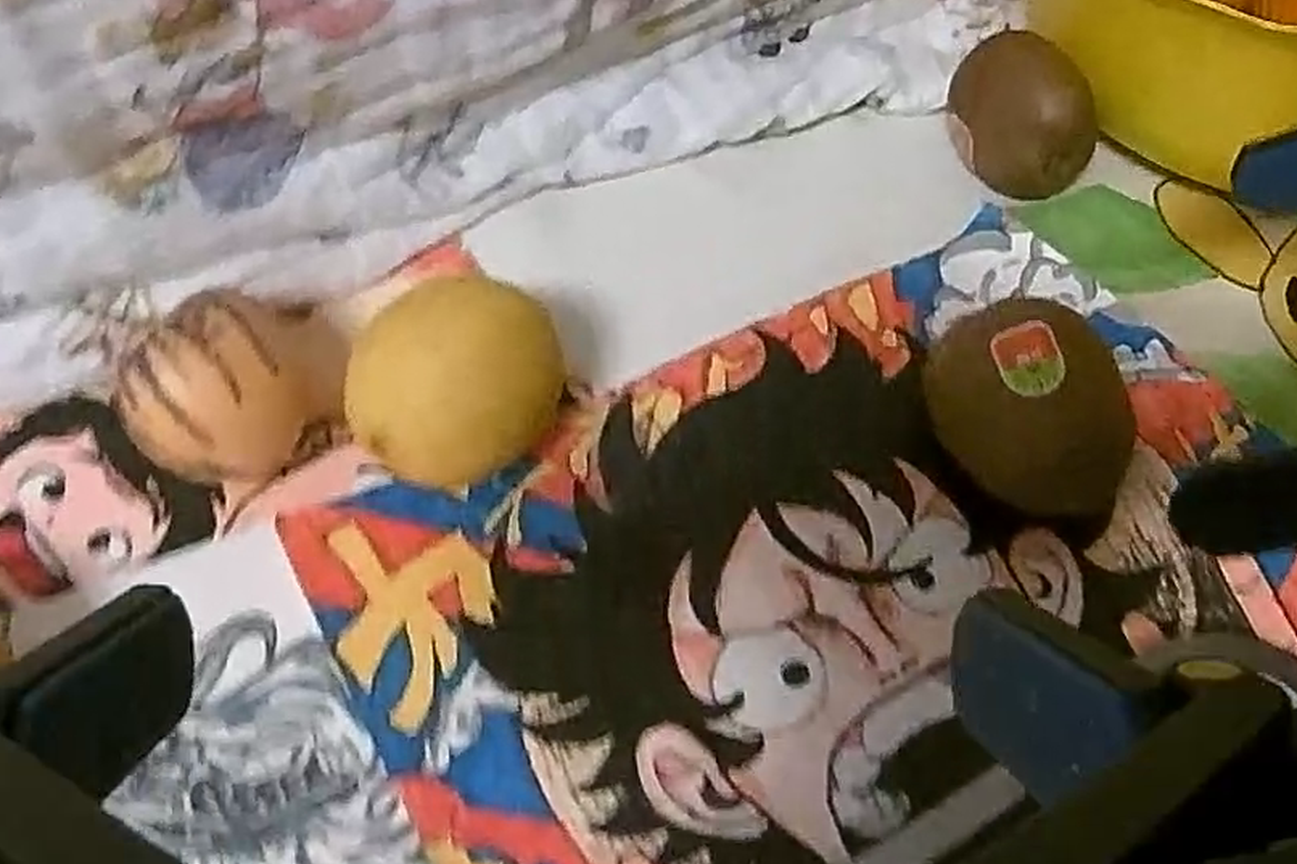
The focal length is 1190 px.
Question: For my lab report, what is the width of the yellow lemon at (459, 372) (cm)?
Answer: Roughly 6.1 cm

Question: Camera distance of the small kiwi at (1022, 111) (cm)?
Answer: Roughly 39.5 cm

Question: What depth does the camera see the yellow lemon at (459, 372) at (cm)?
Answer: Roughly 30.8 cm

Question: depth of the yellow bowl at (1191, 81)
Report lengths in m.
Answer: Roughly 0.373 m

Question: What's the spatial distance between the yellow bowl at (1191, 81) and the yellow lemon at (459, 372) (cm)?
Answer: Roughly 27.3 cm

